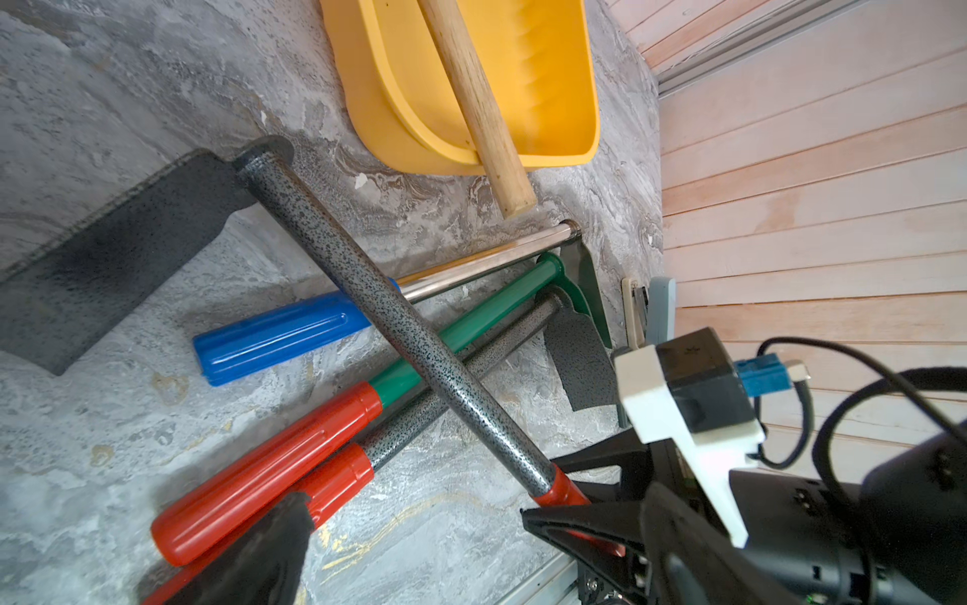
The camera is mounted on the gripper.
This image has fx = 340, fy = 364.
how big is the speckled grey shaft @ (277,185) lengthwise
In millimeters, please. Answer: 222mm
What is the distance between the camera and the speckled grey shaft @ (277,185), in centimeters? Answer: 15.5cm
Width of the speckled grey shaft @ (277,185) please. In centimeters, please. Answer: 2.0cm
